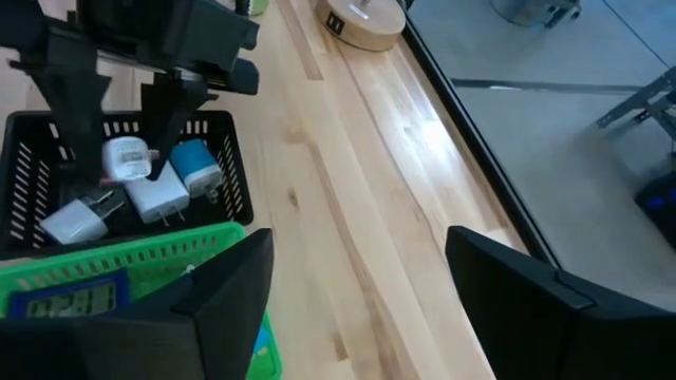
To centre the white charger block at <161, 196>, which direction would be counterproductive to pan, right or left?
Right.
Hand placement for shoving the white charger block at <161, 196> toward the gripper: left or right side of it, from the camera's view?
Left.
